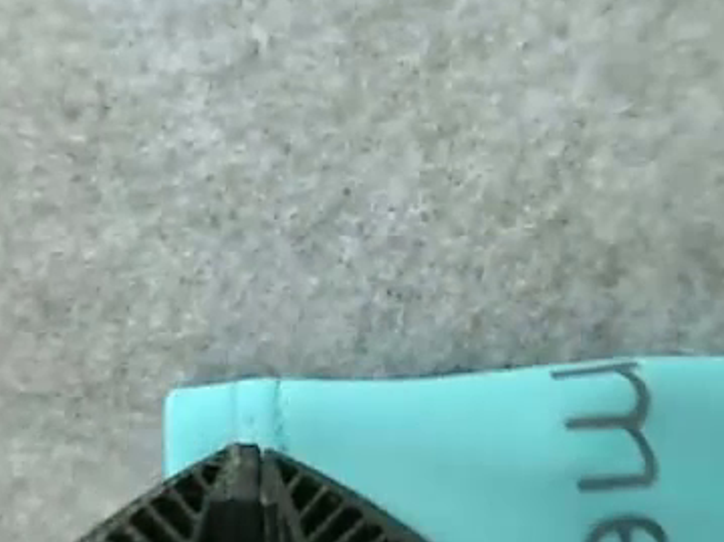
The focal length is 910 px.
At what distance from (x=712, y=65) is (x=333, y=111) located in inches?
2.23

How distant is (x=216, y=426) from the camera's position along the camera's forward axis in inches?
5.73

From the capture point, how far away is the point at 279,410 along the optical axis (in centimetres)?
14.3

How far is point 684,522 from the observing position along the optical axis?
5.38 inches

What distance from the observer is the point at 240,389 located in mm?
146

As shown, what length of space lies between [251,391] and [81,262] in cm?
3.5

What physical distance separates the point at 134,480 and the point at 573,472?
0.07 meters

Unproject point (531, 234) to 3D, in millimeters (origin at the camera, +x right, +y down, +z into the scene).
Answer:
(26, -5, 144)

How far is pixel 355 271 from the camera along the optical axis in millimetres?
146

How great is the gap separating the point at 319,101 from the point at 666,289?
0.06 meters

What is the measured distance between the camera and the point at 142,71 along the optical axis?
0.489 feet

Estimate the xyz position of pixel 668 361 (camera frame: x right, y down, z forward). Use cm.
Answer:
(4.5, 1.4, 14.0)

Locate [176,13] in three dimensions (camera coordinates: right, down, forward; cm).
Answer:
(-3.0, -4.1, 14.9)

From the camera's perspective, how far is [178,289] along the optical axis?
0.485ft

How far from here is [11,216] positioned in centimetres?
15.0

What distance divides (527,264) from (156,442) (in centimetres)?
6.6

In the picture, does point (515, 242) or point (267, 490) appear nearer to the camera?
point (267, 490)

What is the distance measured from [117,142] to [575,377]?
8.1 cm

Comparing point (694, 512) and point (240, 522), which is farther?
point (694, 512)

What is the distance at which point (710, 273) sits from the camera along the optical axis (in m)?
0.14

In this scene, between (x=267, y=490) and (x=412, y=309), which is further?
(x=412, y=309)
